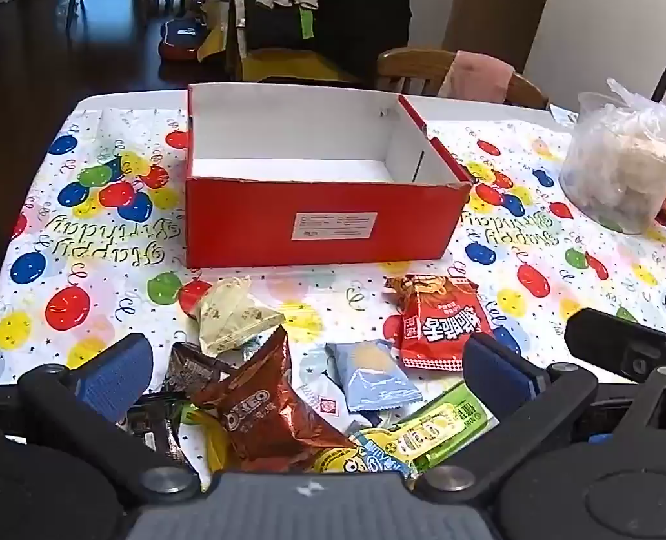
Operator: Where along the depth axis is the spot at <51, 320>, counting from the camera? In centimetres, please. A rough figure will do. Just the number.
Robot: 38
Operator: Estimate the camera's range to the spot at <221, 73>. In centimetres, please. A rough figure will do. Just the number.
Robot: 245
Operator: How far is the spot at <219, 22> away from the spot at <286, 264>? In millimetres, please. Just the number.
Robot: 2132
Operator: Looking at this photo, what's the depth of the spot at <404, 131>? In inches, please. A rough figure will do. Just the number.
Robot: 24
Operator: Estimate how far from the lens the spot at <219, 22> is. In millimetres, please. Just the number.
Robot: 2152
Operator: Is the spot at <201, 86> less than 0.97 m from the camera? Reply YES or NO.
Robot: YES.
